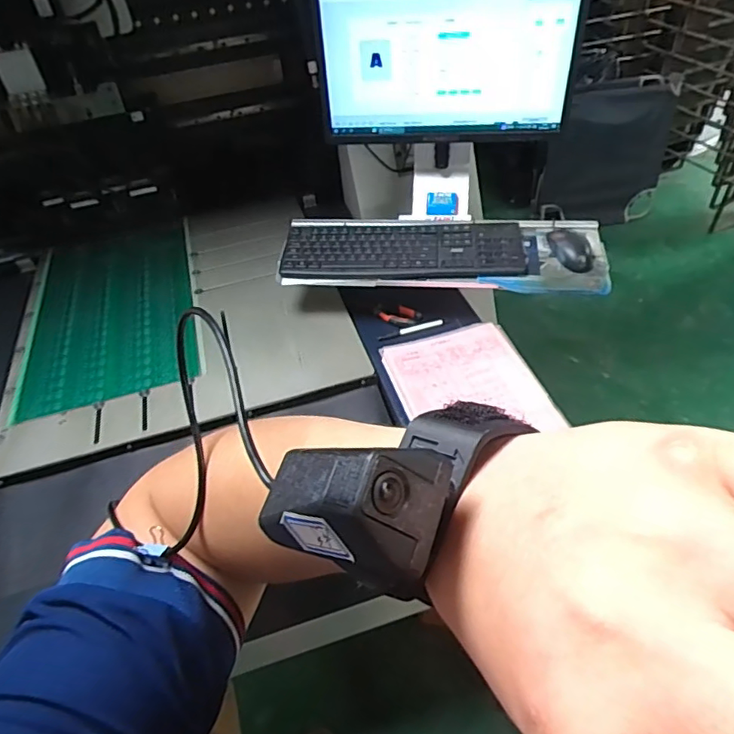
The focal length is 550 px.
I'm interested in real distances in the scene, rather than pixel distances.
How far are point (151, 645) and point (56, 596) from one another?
5.4 cm

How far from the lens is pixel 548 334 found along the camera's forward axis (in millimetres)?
2208

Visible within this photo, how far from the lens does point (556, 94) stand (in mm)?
945

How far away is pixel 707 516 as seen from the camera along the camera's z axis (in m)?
0.104

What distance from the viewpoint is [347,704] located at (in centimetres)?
134.6

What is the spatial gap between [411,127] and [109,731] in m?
1.004

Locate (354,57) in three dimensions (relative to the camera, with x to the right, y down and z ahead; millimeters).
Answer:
(-21, -523, 937)

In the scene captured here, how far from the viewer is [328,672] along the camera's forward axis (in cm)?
136.8

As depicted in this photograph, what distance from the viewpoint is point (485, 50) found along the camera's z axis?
0.917m

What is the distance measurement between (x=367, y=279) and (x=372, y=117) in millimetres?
296

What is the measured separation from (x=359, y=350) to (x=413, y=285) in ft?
0.507

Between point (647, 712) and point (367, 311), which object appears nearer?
point (647, 712)

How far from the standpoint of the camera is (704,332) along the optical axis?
90.45 inches

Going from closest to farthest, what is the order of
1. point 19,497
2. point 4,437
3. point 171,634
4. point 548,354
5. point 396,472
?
point 396,472, point 171,634, point 19,497, point 4,437, point 548,354

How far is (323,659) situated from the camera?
54.31 inches

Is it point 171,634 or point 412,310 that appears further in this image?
point 412,310

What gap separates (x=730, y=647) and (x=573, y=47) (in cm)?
102.0

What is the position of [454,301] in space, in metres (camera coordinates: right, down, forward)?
(0.170, -0.128, 1.078)

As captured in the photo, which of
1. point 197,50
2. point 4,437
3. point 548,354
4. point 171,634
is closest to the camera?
point 171,634

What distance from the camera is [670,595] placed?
0.099 m

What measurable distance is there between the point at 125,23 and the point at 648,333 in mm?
2094

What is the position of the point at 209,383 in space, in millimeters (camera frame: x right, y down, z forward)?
(-299, 32, 1050)
